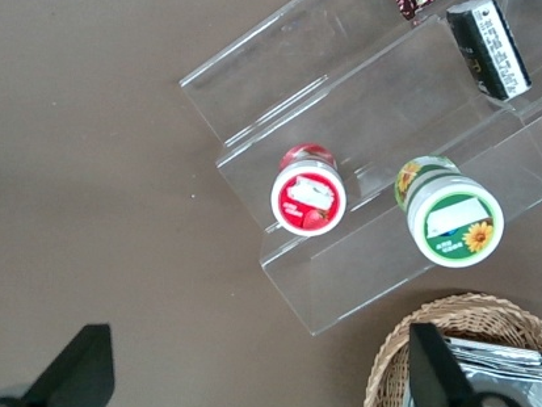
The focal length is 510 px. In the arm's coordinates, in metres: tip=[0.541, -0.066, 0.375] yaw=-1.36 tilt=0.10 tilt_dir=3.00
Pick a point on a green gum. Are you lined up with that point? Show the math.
Green gum: at (452, 215)
Going straight down, the gripper lands at: (292, 157)
Error right in the image ≈ 0.098 m
Error up in the image ≈ -0.019 m
Image right, in the arm's axes = (cos(yaw), sin(yaw)) = (cos(-1.36), sin(-1.36)) = (0.209, -0.978)
Image up, in the arm's axes = (-sin(yaw), cos(yaw)) = (0.978, 0.209)
Move = error right × image right + error up × image up = 0.098 × (0.209, -0.978) + (-0.019) × (0.978, 0.209) = (0.002, -0.100) m
New position = tip + move = (0.541, -0.066) + (0.002, -0.100) = (0.543, -0.166) m
Length of the move = √(0.002² + (-0.100)²) = 0.100 m
Lined up (within 0.02 m)? 0.100 ≥ 0.02, so no
